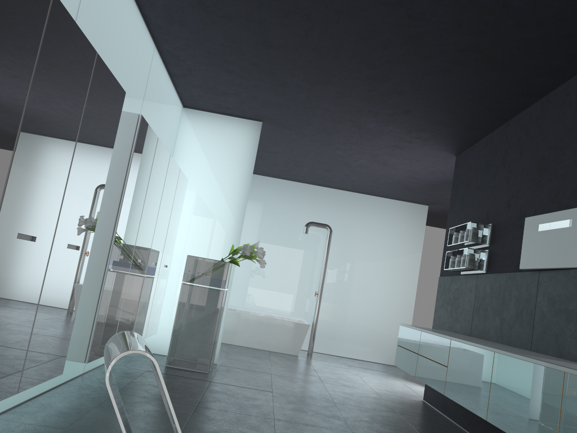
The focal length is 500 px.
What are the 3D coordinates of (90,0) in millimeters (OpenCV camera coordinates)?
(-1566, -1795, 3950)

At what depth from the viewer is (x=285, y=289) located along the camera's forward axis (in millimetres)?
11373

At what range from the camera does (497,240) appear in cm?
594

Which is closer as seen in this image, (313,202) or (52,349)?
(52,349)

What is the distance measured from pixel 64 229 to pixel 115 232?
3.53 feet

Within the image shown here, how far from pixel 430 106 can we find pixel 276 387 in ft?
13.4

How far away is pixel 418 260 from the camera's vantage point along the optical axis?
38.0ft

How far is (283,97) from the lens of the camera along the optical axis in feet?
22.1

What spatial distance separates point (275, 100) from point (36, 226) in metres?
4.54

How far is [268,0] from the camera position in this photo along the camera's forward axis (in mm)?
4526

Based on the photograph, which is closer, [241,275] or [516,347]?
[516,347]

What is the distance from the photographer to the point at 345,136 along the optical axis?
25.9 ft

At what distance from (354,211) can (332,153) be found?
300 cm

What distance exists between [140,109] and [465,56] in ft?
11.6

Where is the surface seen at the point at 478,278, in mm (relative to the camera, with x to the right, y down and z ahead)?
(2369, 640, 6225)

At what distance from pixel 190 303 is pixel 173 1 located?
3.71 metres

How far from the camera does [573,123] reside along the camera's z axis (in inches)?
188

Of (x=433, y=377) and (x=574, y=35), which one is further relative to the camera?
(x=433, y=377)

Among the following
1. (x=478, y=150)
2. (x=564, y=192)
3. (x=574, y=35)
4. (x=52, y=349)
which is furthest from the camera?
(x=478, y=150)

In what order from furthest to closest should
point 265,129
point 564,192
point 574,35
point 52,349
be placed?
1. point 265,129
2. point 564,192
3. point 574,35
4. point 52,349

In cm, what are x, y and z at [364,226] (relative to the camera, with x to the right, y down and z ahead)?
(176, -2, 1162)

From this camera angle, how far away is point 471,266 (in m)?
6.09

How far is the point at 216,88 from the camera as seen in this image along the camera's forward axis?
682 centimetres
